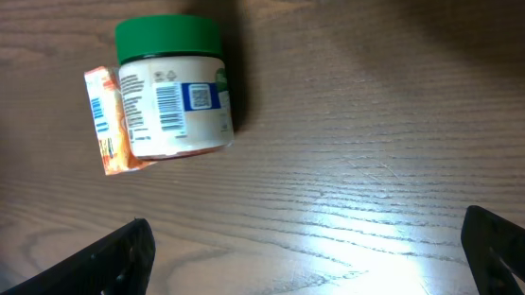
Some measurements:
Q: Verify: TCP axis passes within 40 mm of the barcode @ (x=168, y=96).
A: No
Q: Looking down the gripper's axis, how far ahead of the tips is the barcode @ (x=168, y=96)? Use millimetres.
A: 96
